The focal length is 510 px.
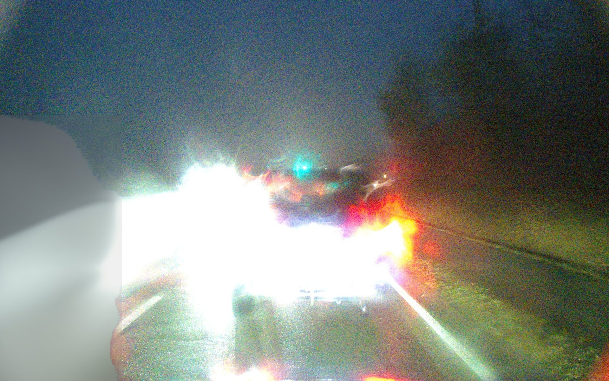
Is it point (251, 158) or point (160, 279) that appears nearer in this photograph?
point (251, 158)

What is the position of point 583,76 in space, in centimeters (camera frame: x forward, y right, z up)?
(1547, 827, 318)

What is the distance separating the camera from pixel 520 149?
798 inches

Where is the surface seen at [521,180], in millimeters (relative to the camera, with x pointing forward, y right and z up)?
(19554, 8092, 249)

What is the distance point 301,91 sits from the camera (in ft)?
17.3

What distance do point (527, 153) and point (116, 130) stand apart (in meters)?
22.2

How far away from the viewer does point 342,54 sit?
17.3ft

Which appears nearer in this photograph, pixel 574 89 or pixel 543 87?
pixel 574 89

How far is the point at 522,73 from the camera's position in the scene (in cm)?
2159

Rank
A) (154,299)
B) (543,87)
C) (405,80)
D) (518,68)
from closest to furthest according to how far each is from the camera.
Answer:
(154,299) → (543,87) → (518,68) → (405,80)

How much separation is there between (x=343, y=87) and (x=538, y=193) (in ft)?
50.5

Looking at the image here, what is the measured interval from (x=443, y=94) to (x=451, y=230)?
32.9ft

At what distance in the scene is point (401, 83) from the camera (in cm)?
3633

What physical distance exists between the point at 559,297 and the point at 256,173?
4389 millimetres

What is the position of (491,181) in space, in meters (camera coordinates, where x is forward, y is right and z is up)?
(23.22, 8.26, 0.25)

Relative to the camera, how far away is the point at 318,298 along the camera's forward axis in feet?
17.0

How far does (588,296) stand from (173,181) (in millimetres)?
23530

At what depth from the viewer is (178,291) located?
743 centimetres

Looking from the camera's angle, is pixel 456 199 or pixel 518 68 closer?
pixel 518 68

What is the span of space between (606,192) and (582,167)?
125cm

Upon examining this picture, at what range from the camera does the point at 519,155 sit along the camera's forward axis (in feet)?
67.3

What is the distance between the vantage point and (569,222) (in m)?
14.5

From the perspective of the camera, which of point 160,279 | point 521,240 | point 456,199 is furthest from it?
point 456,199
